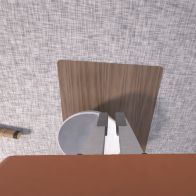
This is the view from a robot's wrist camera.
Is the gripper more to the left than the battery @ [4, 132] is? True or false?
false
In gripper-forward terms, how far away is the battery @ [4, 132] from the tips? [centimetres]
approximately 12.4 cm
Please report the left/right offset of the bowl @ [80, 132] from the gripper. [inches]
left: 3.1 in
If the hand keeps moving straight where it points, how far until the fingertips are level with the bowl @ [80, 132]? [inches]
approximately 5.4 in
